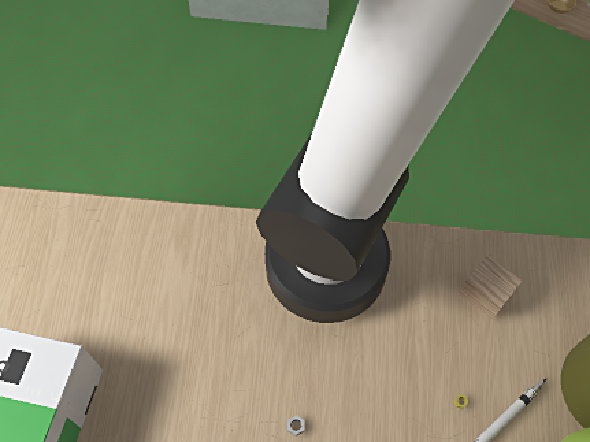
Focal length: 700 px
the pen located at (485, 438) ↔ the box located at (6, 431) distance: 34 centimetres
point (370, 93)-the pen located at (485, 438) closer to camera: point (370, 93)
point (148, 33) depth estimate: 192 centimetres
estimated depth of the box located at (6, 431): 48 centimetres
